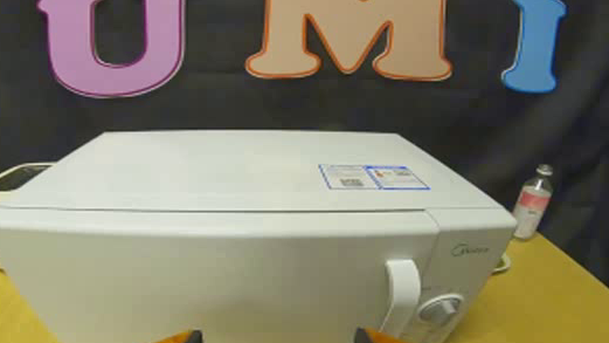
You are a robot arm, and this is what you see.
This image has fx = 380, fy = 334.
Give me the range from the camera to the surface at column 559, row 62. In millimetres, please. Digits only.
579

What distance separates the surface at column 81, row 219 from the camera, in millimetres? Digits only.
220

Work out how far the surface at column 131, row 83 is from the camera's viewpoint. In millimetres, please. Digits only.
577

How far is it from the surface at column 559, row 62 over to the surface at column 101, row 330, in millimetres? Digits only.
856

what depth is the surface at column 552, row 98 at
In millimetres, please. Digits only.
614

For this image, determine the depth of the surface at column 101, row 330. In millimetres, please. Digits only.
272

How far does the surface at column 572, row 333 lie from the point of view of this shot, in millimetres? Digits only.
410

